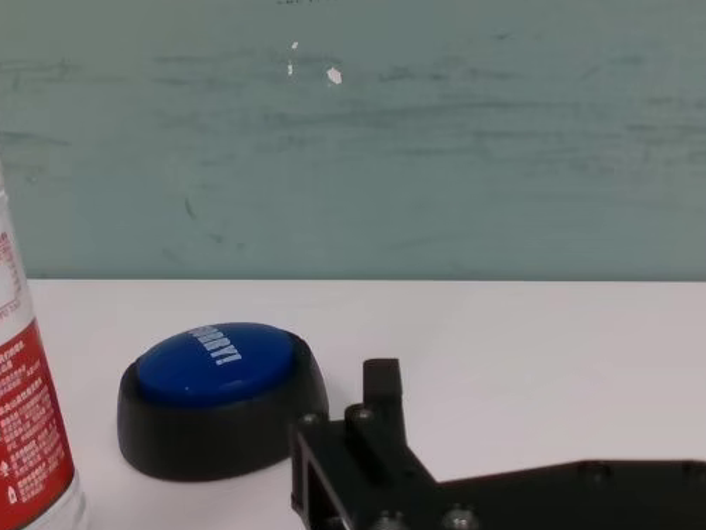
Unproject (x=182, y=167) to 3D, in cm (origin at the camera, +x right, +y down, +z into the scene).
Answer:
(-10.6, -6.1, 53.2)

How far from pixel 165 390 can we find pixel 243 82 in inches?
9.08

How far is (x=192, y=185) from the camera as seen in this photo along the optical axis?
535mm

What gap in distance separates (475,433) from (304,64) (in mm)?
244

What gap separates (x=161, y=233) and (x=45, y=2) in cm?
15.5

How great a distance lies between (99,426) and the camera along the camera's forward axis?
1.249 ft

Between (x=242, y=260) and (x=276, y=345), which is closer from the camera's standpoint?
(x=276, y=345)

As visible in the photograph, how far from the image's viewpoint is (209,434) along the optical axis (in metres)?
0.323

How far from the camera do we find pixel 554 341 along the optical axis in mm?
417

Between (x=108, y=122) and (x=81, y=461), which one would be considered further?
(x=108, y=122)

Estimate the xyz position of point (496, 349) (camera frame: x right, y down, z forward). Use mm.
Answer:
(69, 41, 414)

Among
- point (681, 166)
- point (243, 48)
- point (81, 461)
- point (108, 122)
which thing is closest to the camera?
point (81, 461)

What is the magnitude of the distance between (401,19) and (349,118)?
6.3 centimetres

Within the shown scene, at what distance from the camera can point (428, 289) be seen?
0.497m

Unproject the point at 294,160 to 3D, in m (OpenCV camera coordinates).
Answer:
(-0.035, -0.062, 0.509)

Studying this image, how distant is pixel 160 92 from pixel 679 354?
1.075 feet

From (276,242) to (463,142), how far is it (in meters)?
0.134

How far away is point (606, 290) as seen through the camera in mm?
470

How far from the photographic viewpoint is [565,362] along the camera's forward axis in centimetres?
39.4

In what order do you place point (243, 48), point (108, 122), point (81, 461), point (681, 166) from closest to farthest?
point (81, 461) < point (681, 166) < point (243, 48) < point (108, 122)

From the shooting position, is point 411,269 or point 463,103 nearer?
point 463,103

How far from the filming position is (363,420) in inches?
5.63

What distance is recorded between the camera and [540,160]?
0.470 metres
